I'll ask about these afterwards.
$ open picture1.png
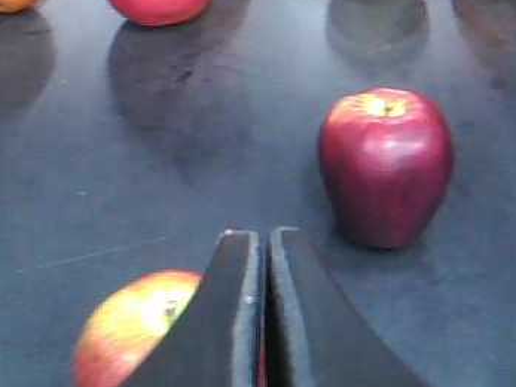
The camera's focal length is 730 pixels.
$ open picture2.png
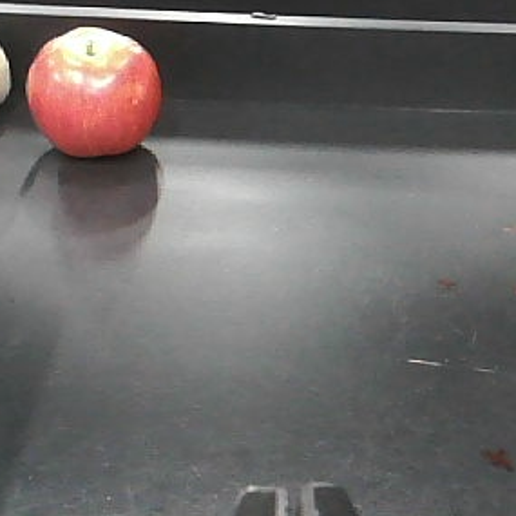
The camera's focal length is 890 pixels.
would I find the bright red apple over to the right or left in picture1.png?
right

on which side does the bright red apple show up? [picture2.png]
left

